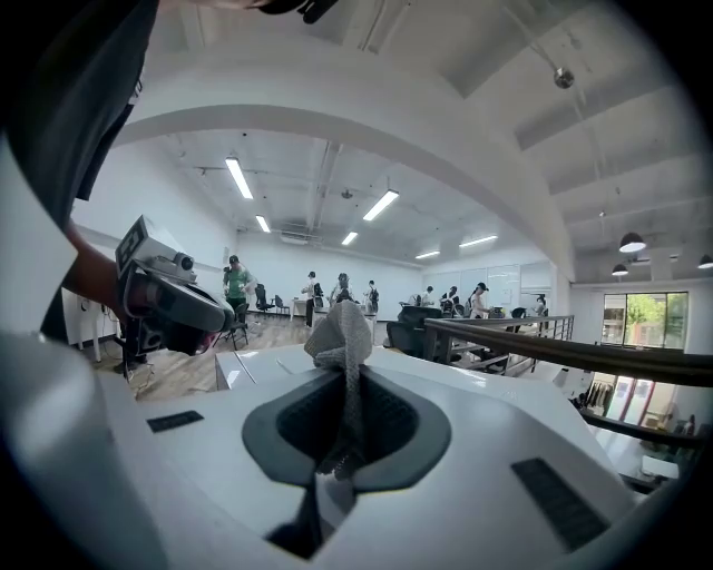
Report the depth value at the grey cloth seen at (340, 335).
11.2 centimetres

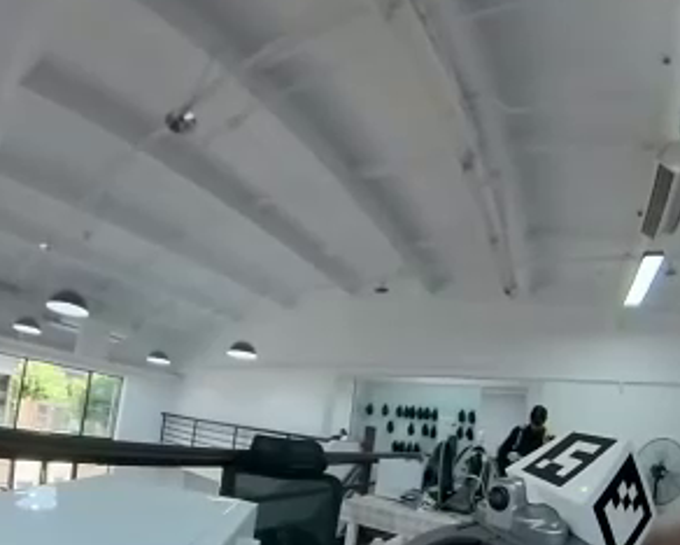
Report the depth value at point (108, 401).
500.0 centimetres

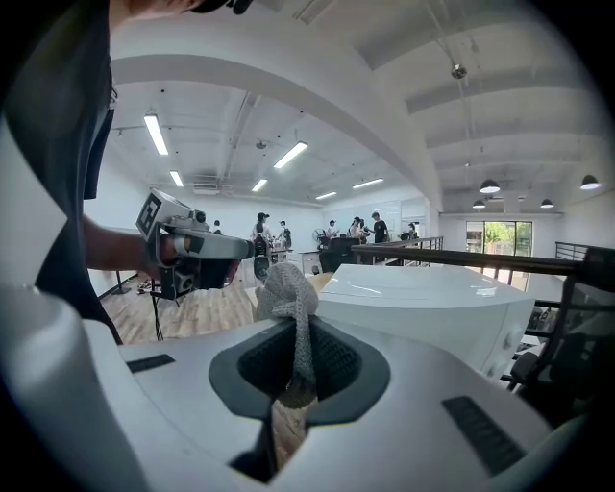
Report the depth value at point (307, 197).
629.0 centimetres

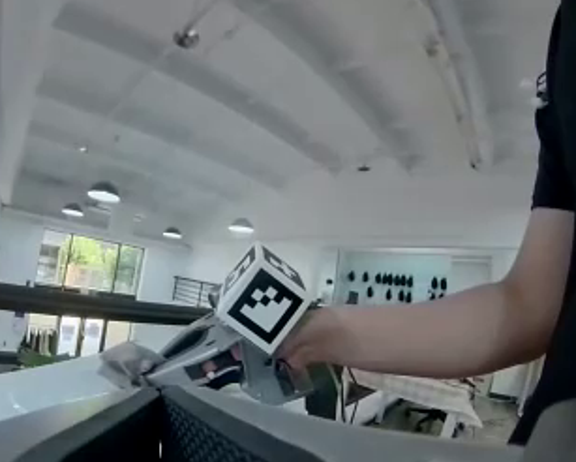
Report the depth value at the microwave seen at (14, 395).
15.0 centimetres

